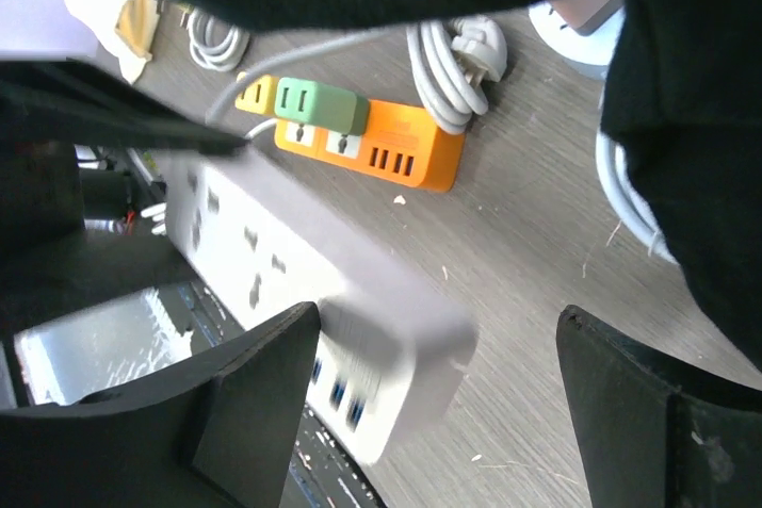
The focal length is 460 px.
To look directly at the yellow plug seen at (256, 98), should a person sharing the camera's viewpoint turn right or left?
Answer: Left.
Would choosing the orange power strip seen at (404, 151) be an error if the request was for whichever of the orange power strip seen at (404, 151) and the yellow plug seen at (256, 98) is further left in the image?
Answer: Yes.
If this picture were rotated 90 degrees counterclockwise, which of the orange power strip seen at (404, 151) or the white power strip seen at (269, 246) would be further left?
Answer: The orange power strip.
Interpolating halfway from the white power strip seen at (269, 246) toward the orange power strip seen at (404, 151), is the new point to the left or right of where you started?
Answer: Right.
